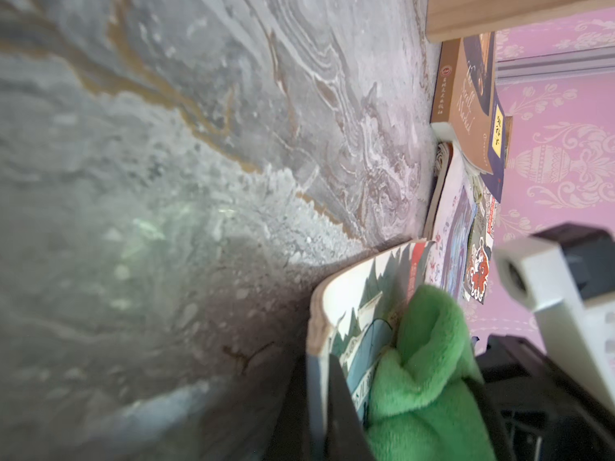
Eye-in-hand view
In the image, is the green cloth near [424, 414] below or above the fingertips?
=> Below.
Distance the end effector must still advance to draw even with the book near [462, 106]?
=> 0.18 meters.
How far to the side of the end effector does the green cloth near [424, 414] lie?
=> 0.06 meters to the right.
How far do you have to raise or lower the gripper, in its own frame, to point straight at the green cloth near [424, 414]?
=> 0.08 meters down.
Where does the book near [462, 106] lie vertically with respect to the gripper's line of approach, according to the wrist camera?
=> 0.06 meters up.
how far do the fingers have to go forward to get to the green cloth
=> 0.03 meters.
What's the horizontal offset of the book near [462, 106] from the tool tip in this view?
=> 0.12 meters to the right.
